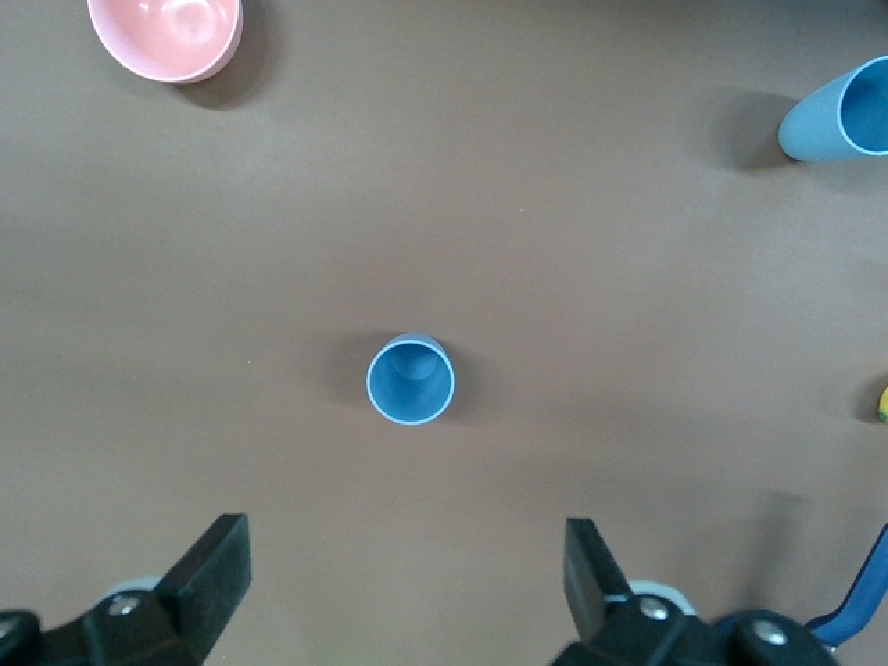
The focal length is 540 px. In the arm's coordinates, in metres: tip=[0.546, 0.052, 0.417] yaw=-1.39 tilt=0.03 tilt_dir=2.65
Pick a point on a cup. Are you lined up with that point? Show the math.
Cup: pixel (411, 378)
Spot straight below the gripper: (438, 350)
Gap right in the picture ≈ -0.033 m
Gap up in the picture ≈ -0.046 m
Picture right, in the arm's axes = (cos(yaw), sin(yaw)) = (cos(-1.39), sin(-1.39)) = (0.180, -0.984)
Picture up, in the arm's axes = (-sin(yaw), cos(yaw)) = (0.984, 0.180)
Move = gap right × picture right + gap up × picture up = -0.033 × (0.180, -0.984) + (-0.046) × (0.984, 0.180) = (-0.051, 0.024) m
Target = tip + move = (0.546, 0.052) + (-0.051, 0.024) = (0.495, 0.076) m
Length of the move = √((-0.051)² + 0.024²) = 0.056 m
Lined up (within 0.02 m)? 0.056 ≥ 0.02, so no
